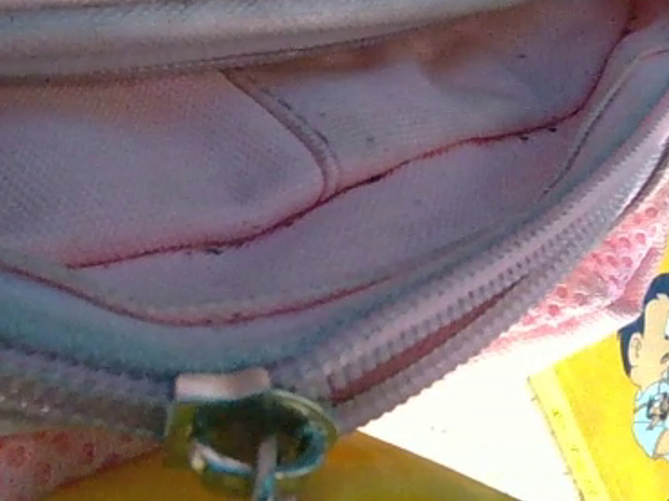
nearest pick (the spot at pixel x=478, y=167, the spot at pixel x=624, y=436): The spot at pixel x=478, y=167.
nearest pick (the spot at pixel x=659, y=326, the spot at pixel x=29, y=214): The spot at pixel x=29, y=214.
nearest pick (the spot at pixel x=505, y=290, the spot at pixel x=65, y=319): The spot at pixel x=65, y=319.
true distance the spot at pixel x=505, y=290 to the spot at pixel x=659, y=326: 25 cm.
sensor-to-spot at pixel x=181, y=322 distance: 9 cm.
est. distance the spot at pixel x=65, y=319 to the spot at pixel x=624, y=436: 30 cm.
